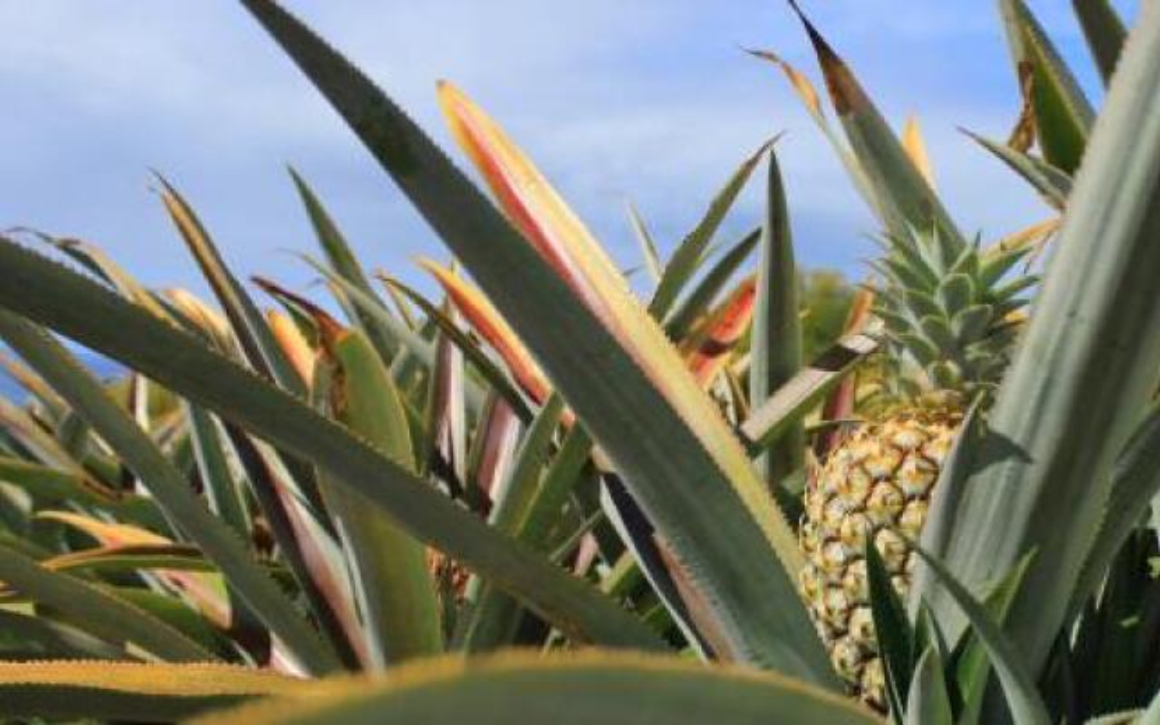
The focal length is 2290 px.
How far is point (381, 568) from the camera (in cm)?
144.3
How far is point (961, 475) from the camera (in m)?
1.153
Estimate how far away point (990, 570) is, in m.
1.143
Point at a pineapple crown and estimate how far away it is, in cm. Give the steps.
Location: (948, 310)
Endpoints: (936, 227), (963, 397)
Apparent size = √((963 − 936)² + (397 − 227)²) = 172 px
Physical size ≈ 10.5 cm
Distance from the camera = focal length × physical size ÷ apparent size = 2290 × 10.5 ÷ 172 = 139.8 cm
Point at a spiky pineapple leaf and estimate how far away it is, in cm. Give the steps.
Location: (778, 328)
Endpoints: (774, 151), (778, 481)
Apparent size = √((778 − 774)² + (481 − 151)²) = 330 px
Physical size ≈ 24.3 cm
Distance from the camera = focal length × physical size ÷ apparent size = 2290 × 24.3 ÷ 330 = 168.6 cm
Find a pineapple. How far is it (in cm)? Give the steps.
Location: (905, 430)
Endpoints: (832, 658), (966, 241)
Apparent size = √((966 − 832)² + (658 − 241)²) = 438 px
Physical size ≈ 26.3 cm
Distance from the camera = focal length × physical size ÷ apparent size = 2290 × 26.3 ÷ 438 = 137.5 cm
